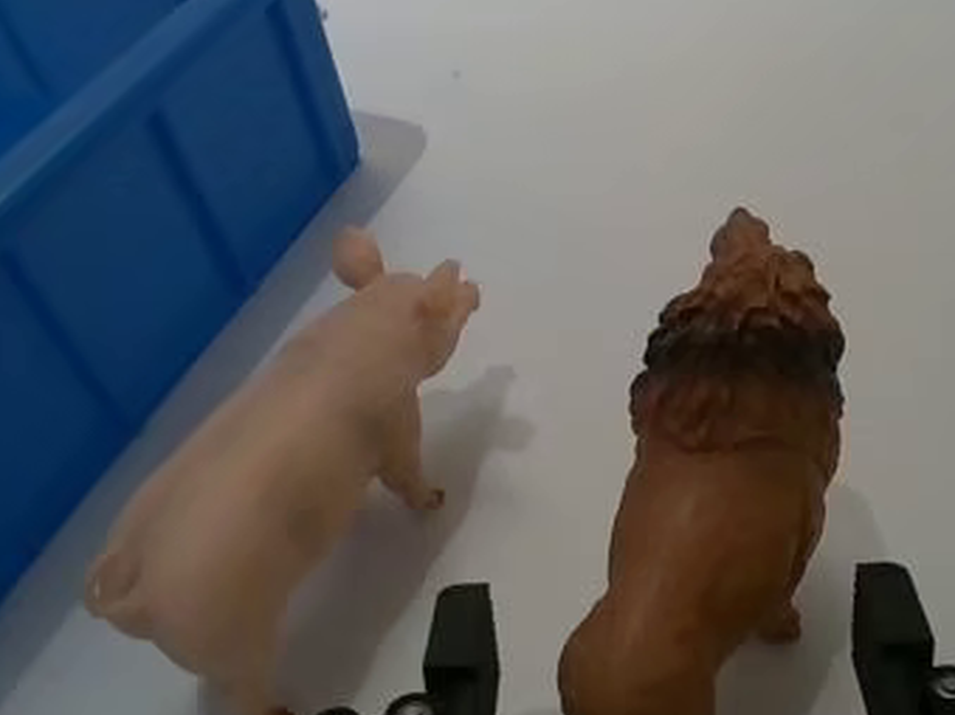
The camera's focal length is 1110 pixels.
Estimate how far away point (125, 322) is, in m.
0.238
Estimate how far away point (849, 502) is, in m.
0.221
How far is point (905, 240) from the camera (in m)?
0.271
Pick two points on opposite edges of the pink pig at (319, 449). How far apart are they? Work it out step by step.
True size ≈ 8.6 cm
Opposite edges: (177, 664), (444, 263)
Size in pixels = √((444 - 177)² + (664 - 263)²) = 482 px
